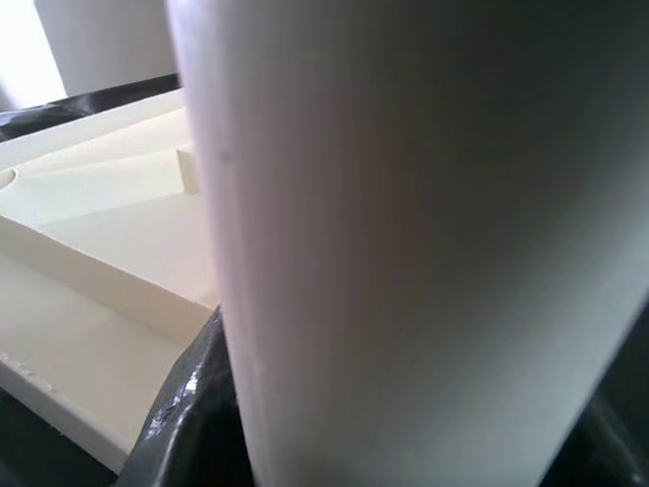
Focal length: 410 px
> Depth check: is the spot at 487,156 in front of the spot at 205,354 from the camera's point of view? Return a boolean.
true
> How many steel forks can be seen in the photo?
There are no steel forks in view.
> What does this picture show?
A large, blurry, pale rounded object fills much of the view in front of a cream-coloured piece with raised walls, with glossy black material around them.
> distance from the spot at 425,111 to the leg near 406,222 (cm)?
1.2 centimetres
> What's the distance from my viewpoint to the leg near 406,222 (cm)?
4.7 centimetres
